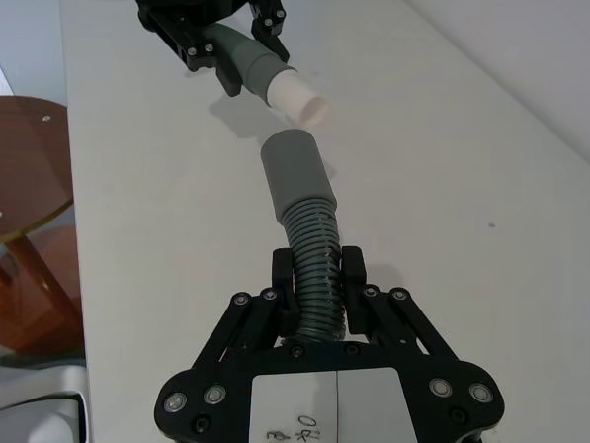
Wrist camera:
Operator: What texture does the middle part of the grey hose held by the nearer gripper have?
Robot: Ribbed, with ridges around it
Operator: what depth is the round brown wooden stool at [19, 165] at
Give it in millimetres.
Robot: Roughly 733 mm.
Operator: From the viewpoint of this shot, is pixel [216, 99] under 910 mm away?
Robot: Yes.
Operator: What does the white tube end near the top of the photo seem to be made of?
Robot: It seems to be made of plastic.
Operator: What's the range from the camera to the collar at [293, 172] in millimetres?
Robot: Roughly 177 mm.
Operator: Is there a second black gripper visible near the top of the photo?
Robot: Yes, another black gripper is visible near the top.
